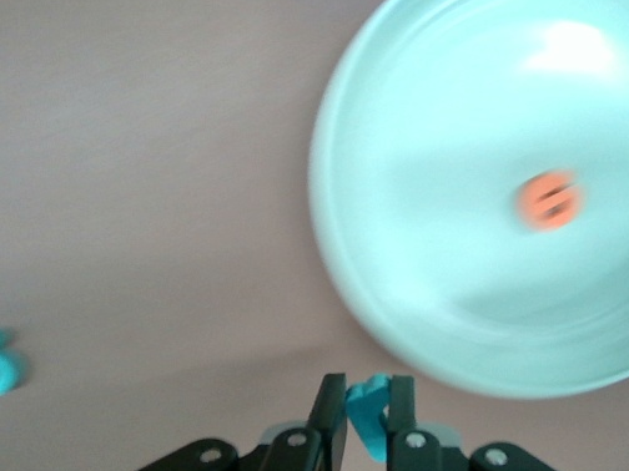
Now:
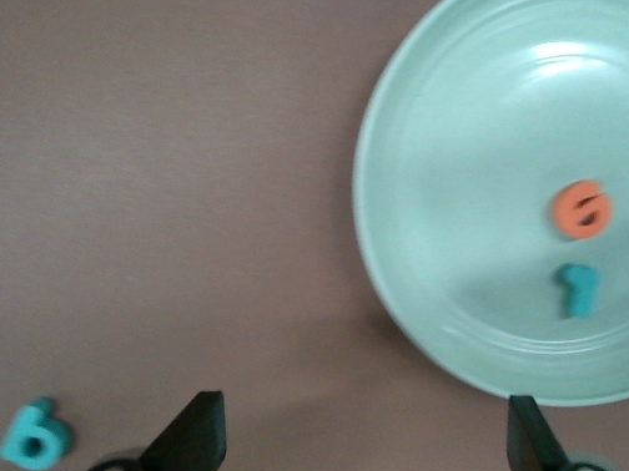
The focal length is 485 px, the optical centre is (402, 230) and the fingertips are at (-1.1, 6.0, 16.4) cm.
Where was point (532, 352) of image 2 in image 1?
[484, 342]
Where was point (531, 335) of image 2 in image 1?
[484, 326]
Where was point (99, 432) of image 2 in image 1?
[56, 367]
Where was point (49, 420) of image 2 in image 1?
[6, 349]
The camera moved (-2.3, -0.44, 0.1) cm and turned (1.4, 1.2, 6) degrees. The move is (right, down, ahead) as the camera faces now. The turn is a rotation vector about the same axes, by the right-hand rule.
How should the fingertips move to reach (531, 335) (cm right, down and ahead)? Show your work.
Match in image 1: (484, 326)
Lens distortion: small
Corrected for the turn = (484, 326) rotated by (-1.4, -1.2, -6) degrees = (484, 329)
Shift in x = 484 - 531 = -47 px
Pixels from centre = 484 - 402 = 82 px
Depth = (focal length · move right - pixels from centre · move ahead) / shift = (485 · (-2.3) - 82 · 0.1) / (-47) = (-1115.5 - 8.2) / (-47) = -1123.7 / (-47) = 23.9 cm
Right of the camera = (x - centre x) · depth / focal length = (531 - 402) · 23.9 / 485 = 6.4 cm
Down from the camera = (y - centre y) · depth / focal length = (335 - 230) · 23.9 / 485 = 5.2 cm
From the fingertips = (right, down, depth) - fingertips = (6.4, 5.2, 23.9) - (-1.1, 6.0, 16.4) = (7.5, -0.8, 7.5) cm
Would the fingertips close on that exact spot? no
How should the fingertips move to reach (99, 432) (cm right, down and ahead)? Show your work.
Match in image 1: (56, 367)
Lens distortion: small
Corrected for the turn = (56, 367) rotated by (-1.4, -1.2, -6) degrees = (55, 419)
Shift in x = 55 - 99 = -44 px
Pixels from centre = 55 - 402 = -347 px
Depth = (focal length · move right - pixels from centre · move ahead) / shift = (485 · (-2.3) - (-347) · 0.1) / (-44) = (-1115.5 - (-34.7)) / (-44) = -1080.8 / (-44) = 24.6 cm
Right of the camera ≈ -15.6 cm
Down from the camera ≈ 10.5 cm
From the fingertips = (right, down, depth) - fingertips = (-15.6, 10.5, 24.6) - (-1.1, 6.0, 16.4) = (-14.5, 4.5, 8.2) cm
Would the fingertips close on that exact spot? no
